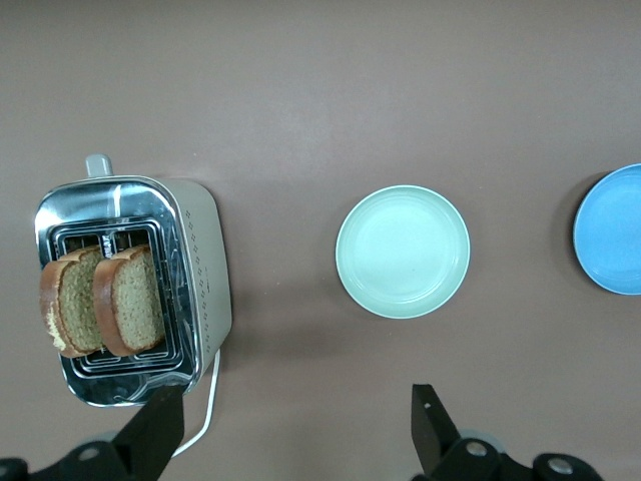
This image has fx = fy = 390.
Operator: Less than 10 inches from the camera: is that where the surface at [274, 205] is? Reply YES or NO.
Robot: NO
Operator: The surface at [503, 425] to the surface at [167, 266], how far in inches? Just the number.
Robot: 22.9
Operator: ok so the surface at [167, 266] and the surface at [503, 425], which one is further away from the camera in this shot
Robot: surface at [503, 425]
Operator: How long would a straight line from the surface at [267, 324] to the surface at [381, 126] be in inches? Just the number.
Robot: 13.5
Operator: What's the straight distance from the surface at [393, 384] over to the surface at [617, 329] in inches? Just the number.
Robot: 14.6
